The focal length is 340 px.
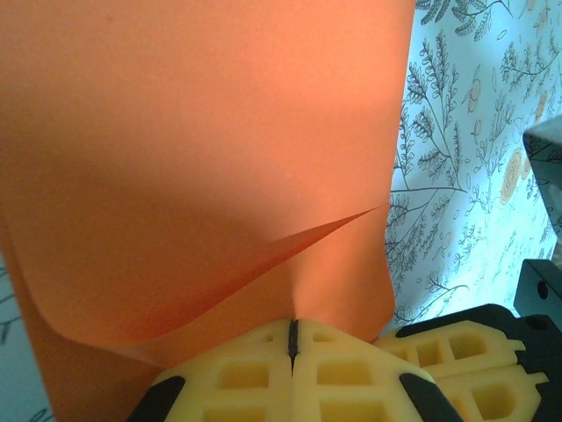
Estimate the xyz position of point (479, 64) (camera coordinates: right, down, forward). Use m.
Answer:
(0.081, -0.061, 0.141)

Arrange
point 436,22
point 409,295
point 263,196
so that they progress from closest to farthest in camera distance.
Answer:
point 263,196 → point 436,22 → point 409,295

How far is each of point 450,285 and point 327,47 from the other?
0.160 m

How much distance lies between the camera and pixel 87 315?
5.6cm

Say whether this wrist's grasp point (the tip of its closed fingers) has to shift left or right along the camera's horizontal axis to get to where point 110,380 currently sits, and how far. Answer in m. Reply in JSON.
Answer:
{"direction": "left", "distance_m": 0.033}

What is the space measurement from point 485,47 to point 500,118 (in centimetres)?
5.1

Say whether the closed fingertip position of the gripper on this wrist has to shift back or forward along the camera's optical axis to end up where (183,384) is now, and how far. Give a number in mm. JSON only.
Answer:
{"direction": "back", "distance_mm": 33}

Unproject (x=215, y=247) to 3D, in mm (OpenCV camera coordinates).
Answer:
(-14, 7, 71)

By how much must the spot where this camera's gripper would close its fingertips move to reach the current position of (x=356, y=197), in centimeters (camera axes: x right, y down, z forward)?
(1.9, -3.9, 0.7)

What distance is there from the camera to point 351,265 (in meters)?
0.109

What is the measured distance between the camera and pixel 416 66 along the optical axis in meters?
0.106

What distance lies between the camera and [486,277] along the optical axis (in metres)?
0.243

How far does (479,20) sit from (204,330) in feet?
0.478

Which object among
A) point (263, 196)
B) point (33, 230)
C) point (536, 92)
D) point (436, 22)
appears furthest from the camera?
point (536, 92)

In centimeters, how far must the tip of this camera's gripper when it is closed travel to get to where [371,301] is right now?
4.2

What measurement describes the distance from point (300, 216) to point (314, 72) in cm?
3.4

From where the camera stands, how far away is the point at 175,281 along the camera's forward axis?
66 mm

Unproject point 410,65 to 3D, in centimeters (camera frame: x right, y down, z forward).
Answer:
(3.9, -4.5, 10.4)

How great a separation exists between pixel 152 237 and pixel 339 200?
0.173ft

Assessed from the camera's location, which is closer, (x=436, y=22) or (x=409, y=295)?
(x=436, y=22)

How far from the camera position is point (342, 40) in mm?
80

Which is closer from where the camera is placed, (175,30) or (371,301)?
(175,30)

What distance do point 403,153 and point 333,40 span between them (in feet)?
0.165

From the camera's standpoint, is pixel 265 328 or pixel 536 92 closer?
pixel 265 328

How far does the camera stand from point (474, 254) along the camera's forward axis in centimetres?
20.8

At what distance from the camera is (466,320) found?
116 millimetres

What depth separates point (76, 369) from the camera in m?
0.057
